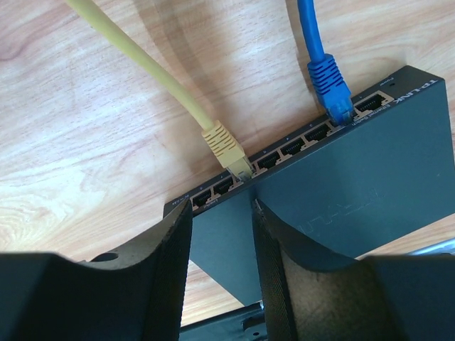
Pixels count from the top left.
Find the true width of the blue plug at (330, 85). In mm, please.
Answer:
13
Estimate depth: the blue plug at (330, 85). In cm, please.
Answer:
12.6
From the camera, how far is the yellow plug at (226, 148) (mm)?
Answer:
138
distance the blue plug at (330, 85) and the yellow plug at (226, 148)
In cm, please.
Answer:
5.7
